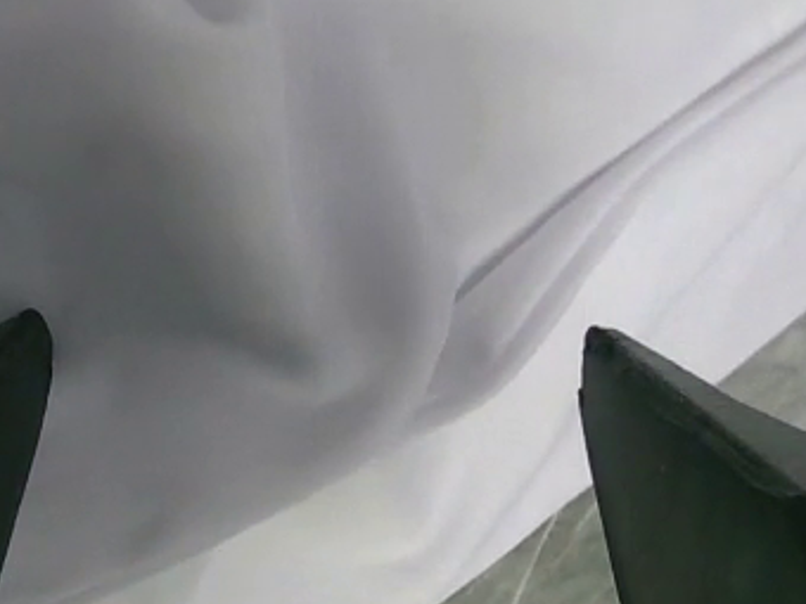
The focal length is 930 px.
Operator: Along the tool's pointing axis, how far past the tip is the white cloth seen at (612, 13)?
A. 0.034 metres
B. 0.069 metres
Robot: B
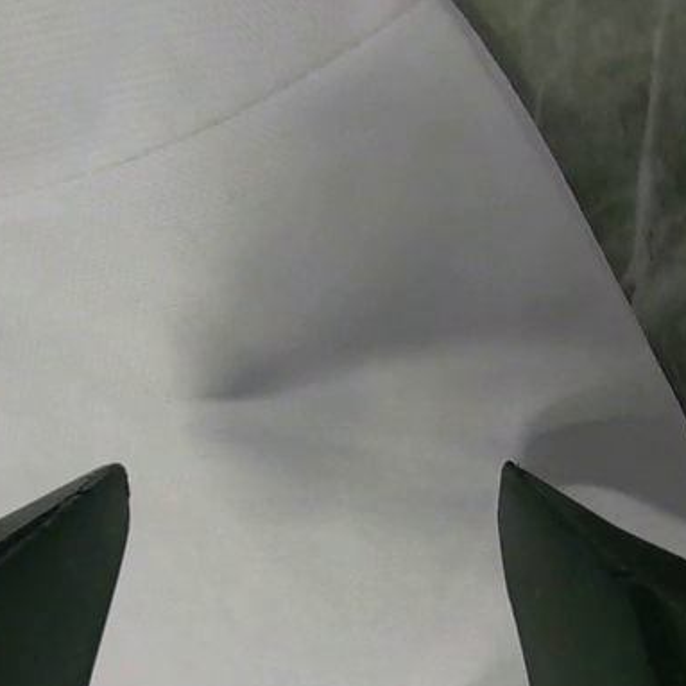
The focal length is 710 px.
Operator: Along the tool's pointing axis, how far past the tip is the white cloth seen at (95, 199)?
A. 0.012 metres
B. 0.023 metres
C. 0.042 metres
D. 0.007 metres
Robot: C
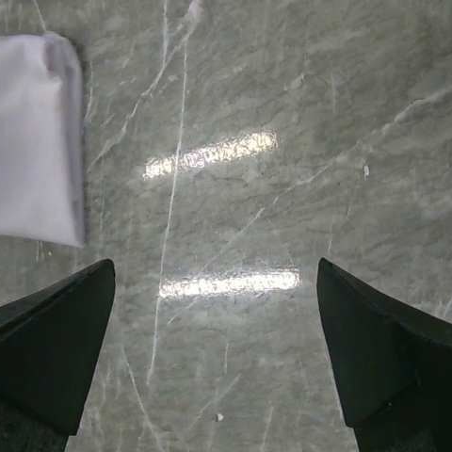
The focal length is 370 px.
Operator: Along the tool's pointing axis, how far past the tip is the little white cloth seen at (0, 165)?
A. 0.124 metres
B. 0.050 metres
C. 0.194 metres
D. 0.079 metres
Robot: C
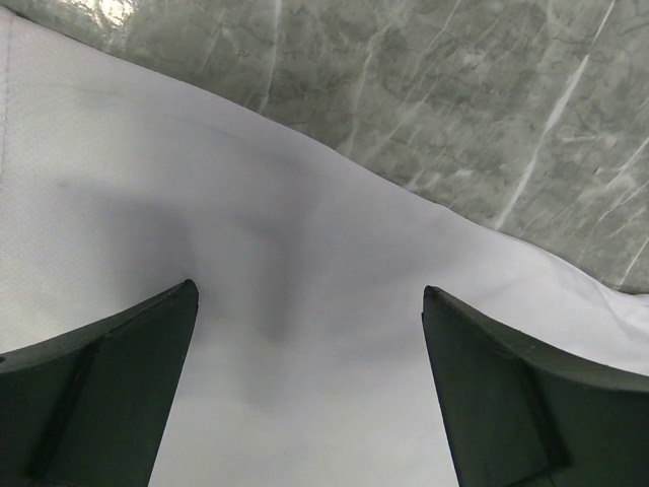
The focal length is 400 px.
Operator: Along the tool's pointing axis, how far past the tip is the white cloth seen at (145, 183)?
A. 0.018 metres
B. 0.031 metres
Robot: A
